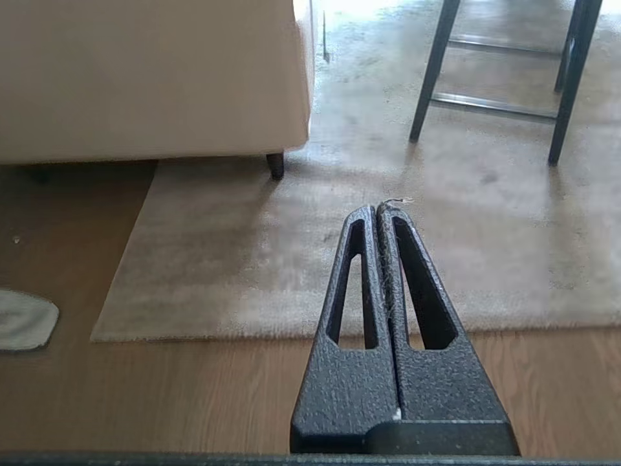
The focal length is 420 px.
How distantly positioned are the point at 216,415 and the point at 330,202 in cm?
53.9

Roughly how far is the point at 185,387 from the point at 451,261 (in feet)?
1.947

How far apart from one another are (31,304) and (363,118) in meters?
0.952

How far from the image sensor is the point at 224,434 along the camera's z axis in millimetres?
723

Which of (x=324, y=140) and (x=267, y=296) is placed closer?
(x=267, y=296)

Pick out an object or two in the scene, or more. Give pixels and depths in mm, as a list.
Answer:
- small pale cloth [1, 316]: 874 mm

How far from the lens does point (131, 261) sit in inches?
38.49

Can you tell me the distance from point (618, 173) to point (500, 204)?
1.133 ft

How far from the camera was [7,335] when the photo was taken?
87.4cm

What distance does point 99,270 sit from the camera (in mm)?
978

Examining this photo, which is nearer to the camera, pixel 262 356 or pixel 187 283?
pixel 262 356

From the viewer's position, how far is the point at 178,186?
112.3 cm

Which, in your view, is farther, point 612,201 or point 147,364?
point 612,201

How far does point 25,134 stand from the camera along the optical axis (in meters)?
0.950

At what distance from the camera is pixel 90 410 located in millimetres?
778

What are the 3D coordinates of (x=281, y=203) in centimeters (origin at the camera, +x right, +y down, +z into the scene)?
(-7.3, -7.3, 105.2)

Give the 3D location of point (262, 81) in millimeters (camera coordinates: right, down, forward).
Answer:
(-93, -298, 829)

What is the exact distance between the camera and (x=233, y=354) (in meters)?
0.816
